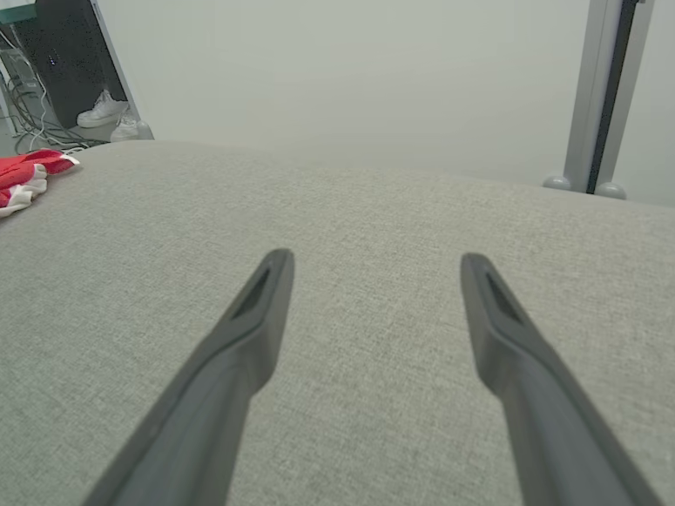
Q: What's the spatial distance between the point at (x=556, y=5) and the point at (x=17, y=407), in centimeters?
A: 61.1 cm.
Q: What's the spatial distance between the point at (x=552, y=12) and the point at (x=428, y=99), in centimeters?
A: 20.3 cm.
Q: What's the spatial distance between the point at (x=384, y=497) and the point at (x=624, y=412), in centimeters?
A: 10.0 cm.
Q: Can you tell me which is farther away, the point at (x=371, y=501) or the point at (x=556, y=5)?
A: The point at (x=556, y=5).
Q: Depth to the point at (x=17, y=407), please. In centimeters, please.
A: 21.7 cm.
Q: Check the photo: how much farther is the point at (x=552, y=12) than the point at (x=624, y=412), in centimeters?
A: 32.1 cm.
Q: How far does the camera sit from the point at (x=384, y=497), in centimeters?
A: 15.1 cm.
